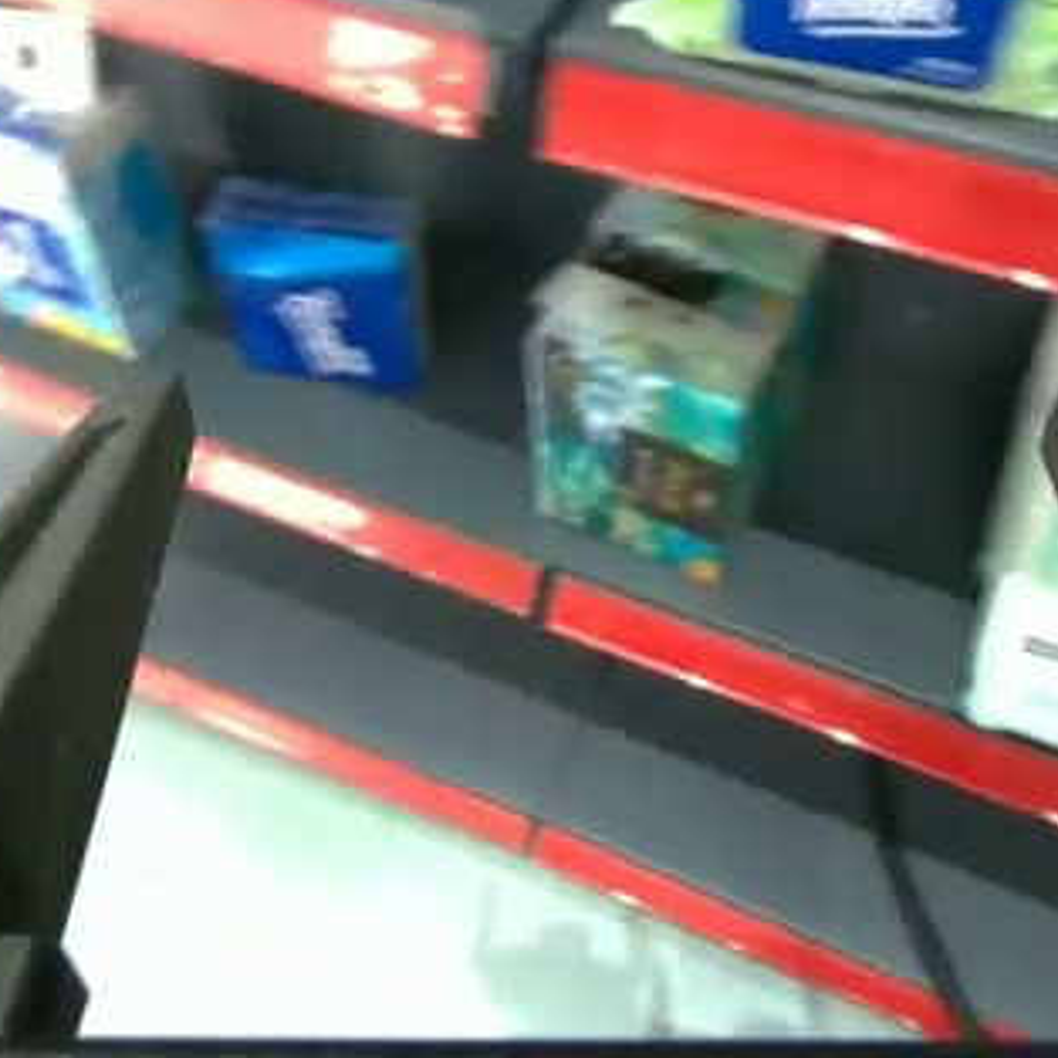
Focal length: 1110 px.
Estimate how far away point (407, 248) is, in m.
0.68
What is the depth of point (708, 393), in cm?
58.0
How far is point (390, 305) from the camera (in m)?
0.72
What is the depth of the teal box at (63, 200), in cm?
71.7
